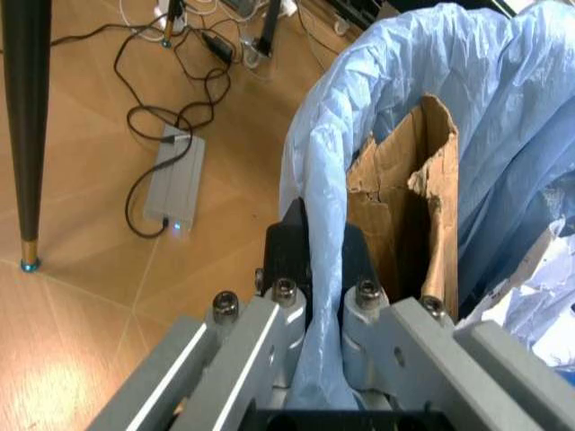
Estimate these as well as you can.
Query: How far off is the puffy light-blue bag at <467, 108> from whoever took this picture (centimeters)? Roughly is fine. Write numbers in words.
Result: fifteen centimetres
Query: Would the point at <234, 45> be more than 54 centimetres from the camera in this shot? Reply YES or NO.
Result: YES
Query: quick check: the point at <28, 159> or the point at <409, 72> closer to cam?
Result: the point at <409, 72>
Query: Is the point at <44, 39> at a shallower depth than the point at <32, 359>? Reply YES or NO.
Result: YES
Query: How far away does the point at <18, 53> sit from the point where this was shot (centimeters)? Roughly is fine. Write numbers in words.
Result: thirty-six centimetres
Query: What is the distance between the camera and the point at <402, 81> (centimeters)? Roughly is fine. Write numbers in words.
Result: fourteen centimetres
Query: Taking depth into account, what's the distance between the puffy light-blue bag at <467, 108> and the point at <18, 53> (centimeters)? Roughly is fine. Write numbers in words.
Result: fifty centimetres
